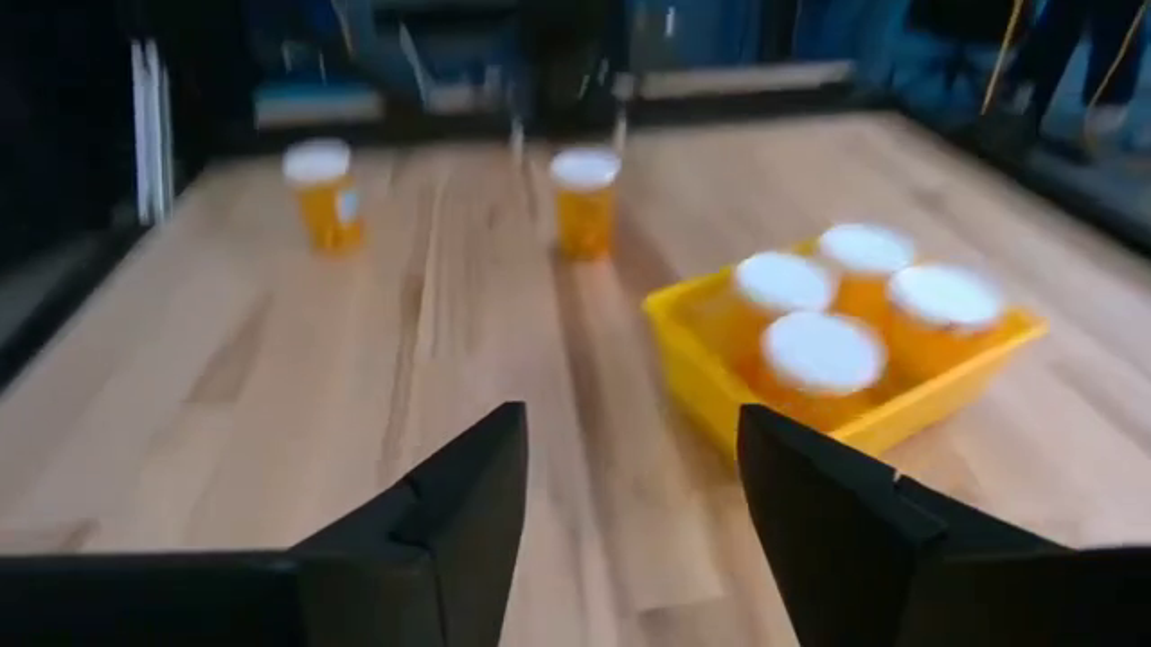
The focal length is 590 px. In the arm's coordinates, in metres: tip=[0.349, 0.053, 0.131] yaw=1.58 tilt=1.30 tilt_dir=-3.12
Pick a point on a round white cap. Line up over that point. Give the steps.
Round white cap: at (865, 248)
Going straight down, the gripper lands: below the picture
Gap right in the picture ~ 0.126 m
Gap up in the picture ~ 0.183 m
Picture right, in the arm's axes = (cos(yaw), sin(yaw)) = (cos(1.58), sin(1.58)) = (-0.009, 1.000)
Picture up, in the arm's axes = (-sin(yaw), cos(yaw)) = (-1.000, -0.009)
Move = gap right * picture right + gap up * picture up = 0.126 * (-0.009, 1.000) + 0.183 * (-1.000, -0.009) = (-0.184, 0.124) m
Target = tip + move = (0.349, 0.053) + (-0.184, 0.124) = (0.165, 0.177) m
Distance to move = sqrt((-0.184)**2 + 0.124**2) = 0.222 m
Lined up to begin with (within 0.02 m)? 0.222 >= 0.02, so no
